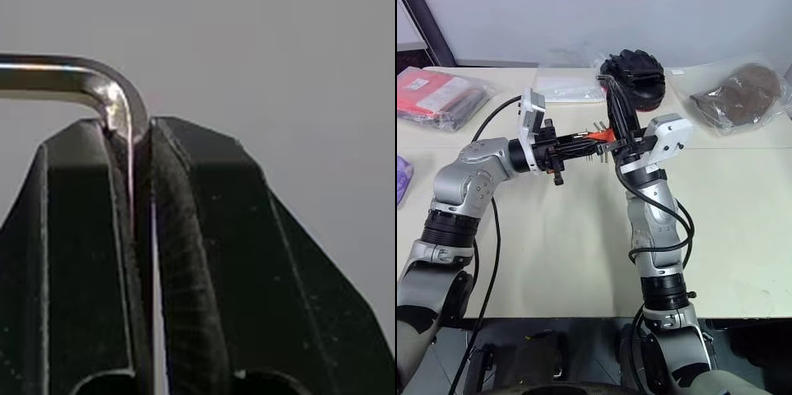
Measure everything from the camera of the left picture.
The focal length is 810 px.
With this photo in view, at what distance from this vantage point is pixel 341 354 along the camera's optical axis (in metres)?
0.067

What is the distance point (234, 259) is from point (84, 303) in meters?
0.014

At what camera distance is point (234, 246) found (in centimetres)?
7.2

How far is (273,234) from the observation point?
0.074 meters

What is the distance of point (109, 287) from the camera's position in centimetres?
6.8

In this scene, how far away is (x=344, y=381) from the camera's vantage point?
0.065m

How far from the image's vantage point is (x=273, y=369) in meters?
0.064

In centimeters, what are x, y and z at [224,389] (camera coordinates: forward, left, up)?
(6.6, -0.2, -1.5)

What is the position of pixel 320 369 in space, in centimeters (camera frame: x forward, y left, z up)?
(6.5, -0.9, -1.3)

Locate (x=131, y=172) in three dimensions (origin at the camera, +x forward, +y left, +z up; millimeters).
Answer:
(90, 7, 3)

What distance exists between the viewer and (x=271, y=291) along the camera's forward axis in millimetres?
69

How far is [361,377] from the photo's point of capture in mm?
66

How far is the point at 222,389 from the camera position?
0.066m
